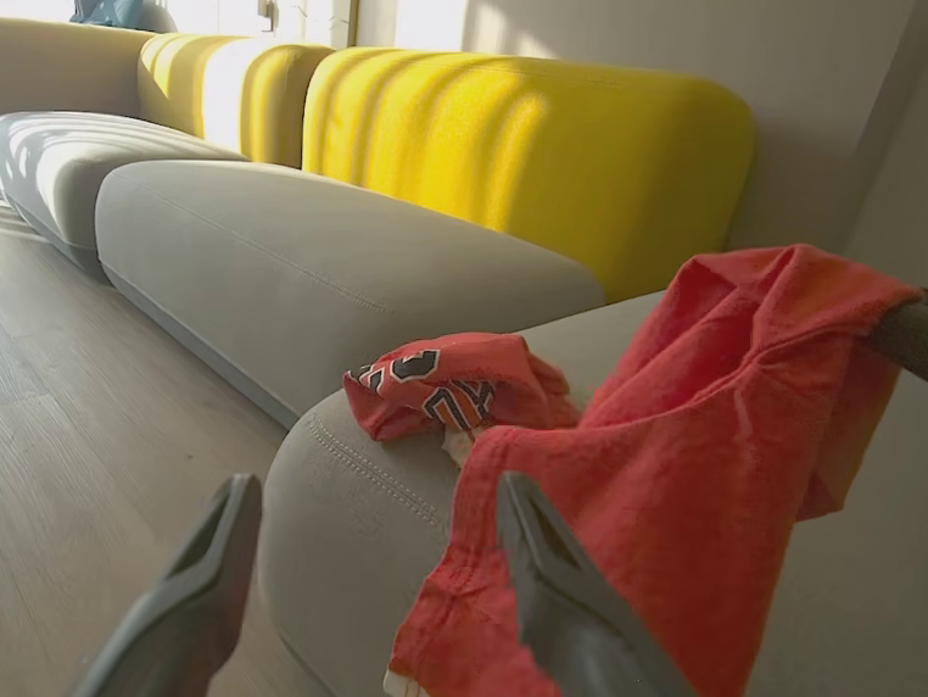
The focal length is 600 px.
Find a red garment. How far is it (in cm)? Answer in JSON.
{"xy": [465, 382], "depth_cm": 42.5}
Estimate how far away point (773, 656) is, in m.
0.336
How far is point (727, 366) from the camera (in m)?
0.179
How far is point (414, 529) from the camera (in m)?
0.441
